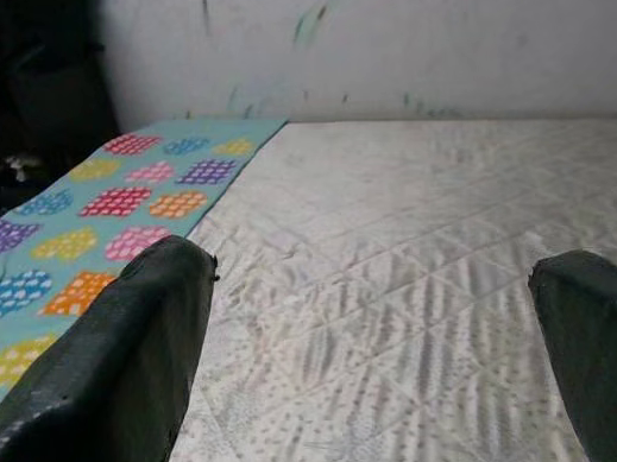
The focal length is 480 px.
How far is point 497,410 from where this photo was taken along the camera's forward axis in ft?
1.647

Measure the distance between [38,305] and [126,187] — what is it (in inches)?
16.96

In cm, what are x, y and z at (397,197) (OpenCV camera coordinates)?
(18.0, -6.6, 96.5)

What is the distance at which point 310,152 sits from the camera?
4.064ft

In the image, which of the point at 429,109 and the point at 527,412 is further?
the point at 429,109

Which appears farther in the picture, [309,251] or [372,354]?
[309,251]

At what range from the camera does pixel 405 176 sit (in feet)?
3.452

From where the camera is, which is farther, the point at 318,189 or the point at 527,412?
the point at 318,189

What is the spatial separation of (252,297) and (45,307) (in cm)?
33.6

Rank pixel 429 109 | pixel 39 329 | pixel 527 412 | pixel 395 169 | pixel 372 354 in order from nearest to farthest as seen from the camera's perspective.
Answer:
pixel 527 412 → pixel 372 354 → pixel 39 329 → pixel 395 169 → pixel 429 109

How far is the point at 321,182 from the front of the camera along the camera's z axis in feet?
3.515

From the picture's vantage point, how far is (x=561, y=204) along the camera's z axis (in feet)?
2.847

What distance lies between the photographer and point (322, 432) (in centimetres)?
50.9

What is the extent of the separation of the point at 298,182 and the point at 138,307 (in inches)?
40.19

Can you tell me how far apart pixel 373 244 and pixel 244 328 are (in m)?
0.274

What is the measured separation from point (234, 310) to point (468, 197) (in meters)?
0.508

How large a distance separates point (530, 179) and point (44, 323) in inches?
35.97

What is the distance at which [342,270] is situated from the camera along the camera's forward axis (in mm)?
768

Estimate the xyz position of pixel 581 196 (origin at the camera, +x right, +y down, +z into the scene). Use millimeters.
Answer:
(518, -65, 886)

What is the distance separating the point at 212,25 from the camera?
1430 millimetres

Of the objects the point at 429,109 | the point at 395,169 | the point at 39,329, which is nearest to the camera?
the point at 39,329

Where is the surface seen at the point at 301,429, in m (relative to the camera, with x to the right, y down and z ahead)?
(-0.007, 0.215, 0.518)

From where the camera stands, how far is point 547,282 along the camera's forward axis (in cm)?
9.6
